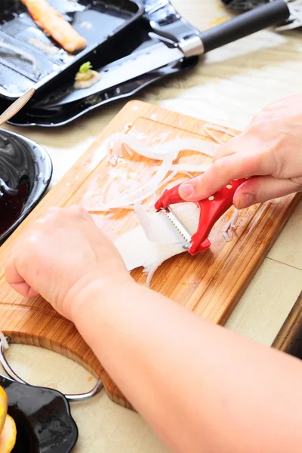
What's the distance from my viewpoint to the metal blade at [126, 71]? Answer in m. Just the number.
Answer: 0.834
